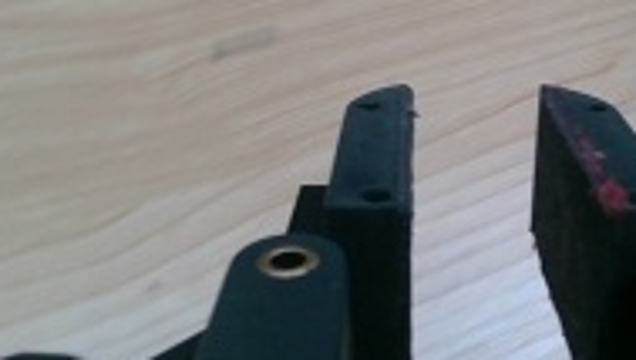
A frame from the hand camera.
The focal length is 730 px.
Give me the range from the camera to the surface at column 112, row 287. Around 7.0 in.
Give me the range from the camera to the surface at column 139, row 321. Around 6.8 in.
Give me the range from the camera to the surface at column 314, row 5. Around 10.0 in.
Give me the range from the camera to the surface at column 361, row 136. Around 3.6 in.
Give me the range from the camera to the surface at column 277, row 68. Around 9.1 in.
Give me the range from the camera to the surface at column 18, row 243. Around 7.4 in.
